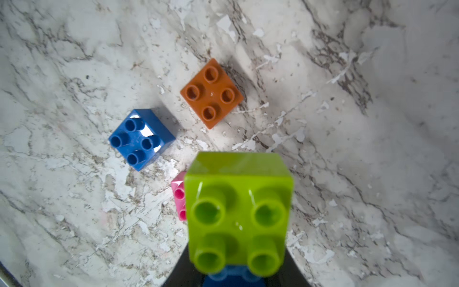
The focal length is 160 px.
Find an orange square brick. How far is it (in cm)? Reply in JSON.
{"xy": [211, 93], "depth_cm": 10.7}
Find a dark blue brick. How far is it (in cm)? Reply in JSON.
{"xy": [141, 139], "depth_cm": 11.6}
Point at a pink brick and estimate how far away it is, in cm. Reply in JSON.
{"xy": [177, 181], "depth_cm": 12.4}
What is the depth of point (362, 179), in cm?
13.0
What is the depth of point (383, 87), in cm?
11.6
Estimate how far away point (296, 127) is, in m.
0.13
